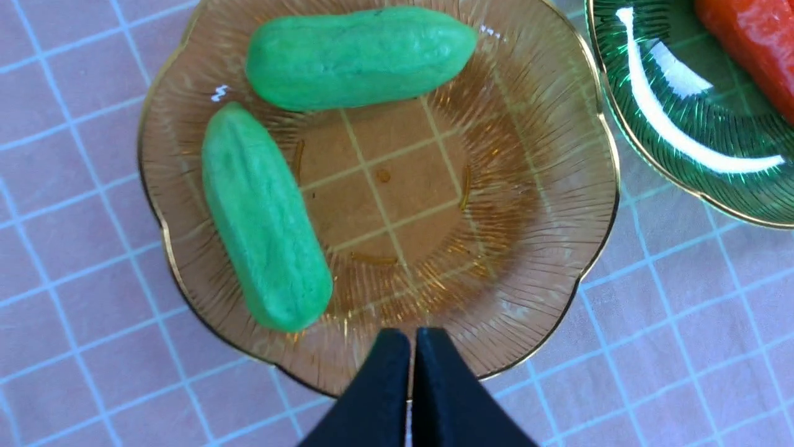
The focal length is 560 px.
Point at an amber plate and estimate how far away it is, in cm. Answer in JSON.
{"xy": [459, 179], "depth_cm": 32.5}
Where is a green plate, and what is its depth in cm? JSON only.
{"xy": [707, 131], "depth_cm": 34.4}
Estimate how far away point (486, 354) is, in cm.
31.3
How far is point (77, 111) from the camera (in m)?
0.302
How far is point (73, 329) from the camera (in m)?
0.307
